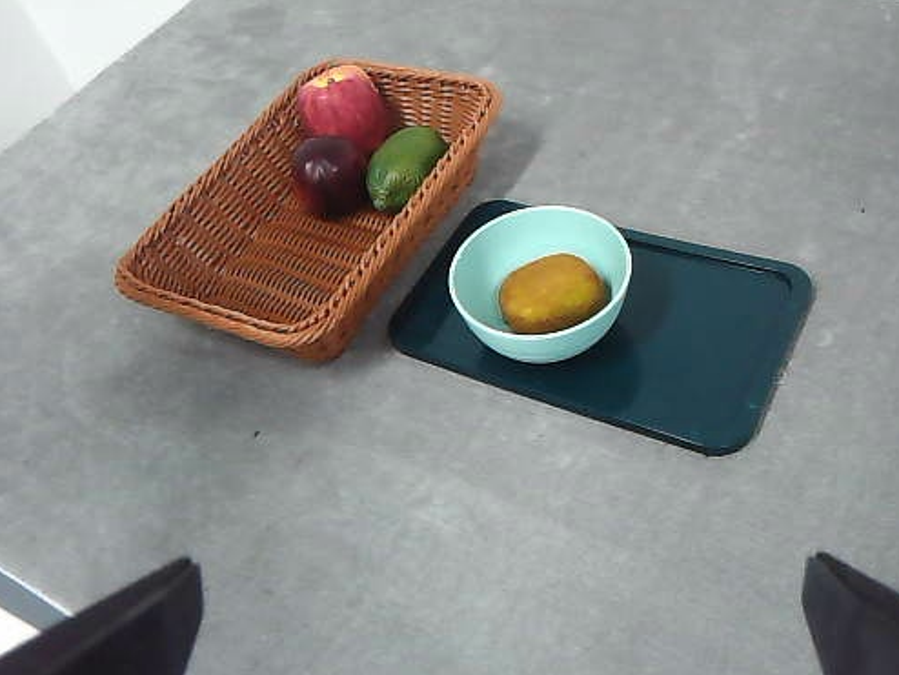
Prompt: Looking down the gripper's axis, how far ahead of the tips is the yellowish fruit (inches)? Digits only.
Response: 16.5

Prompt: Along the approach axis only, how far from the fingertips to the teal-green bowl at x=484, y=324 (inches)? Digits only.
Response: 16.7

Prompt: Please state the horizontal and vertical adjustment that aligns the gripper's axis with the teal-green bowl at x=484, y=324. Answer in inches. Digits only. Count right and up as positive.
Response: [-0.5, -3.5]

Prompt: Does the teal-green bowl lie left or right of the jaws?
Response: left

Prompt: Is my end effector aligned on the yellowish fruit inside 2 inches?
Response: no

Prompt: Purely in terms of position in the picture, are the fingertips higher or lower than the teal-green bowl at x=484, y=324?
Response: lower

